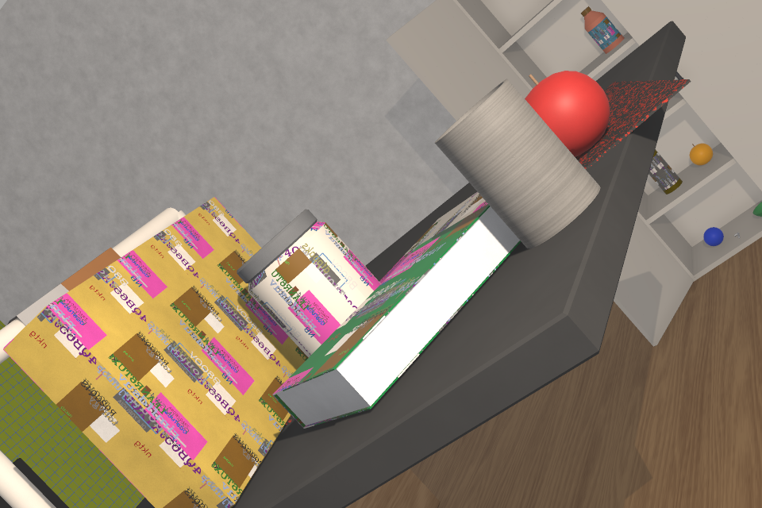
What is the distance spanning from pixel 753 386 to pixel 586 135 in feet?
4.71

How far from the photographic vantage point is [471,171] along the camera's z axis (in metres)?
0.63

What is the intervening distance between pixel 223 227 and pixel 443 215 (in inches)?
13.30

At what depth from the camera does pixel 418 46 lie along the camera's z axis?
2.49 metres

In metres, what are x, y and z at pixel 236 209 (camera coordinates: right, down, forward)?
(-0.660, -0.205, 4.286)

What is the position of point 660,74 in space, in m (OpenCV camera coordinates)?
(0.268, -0.172, 0.897)

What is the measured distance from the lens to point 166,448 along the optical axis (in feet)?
2.14

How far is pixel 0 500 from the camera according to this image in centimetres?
217.5

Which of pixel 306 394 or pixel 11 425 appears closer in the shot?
pixel 306 394

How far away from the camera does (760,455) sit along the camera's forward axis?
1.76m

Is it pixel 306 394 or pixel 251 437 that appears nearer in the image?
pixel 306 394

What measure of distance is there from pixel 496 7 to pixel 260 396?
228.7cm

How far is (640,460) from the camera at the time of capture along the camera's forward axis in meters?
2.09

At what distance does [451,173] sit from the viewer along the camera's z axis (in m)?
3.93

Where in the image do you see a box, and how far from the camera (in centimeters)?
(169, 363), 70.2 centimeters

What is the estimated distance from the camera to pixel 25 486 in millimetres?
811

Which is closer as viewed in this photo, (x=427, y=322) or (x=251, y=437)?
(x=427, y=322)

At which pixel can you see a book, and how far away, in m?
[397,321], 0.617 m

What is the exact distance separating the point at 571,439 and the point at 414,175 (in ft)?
5.80
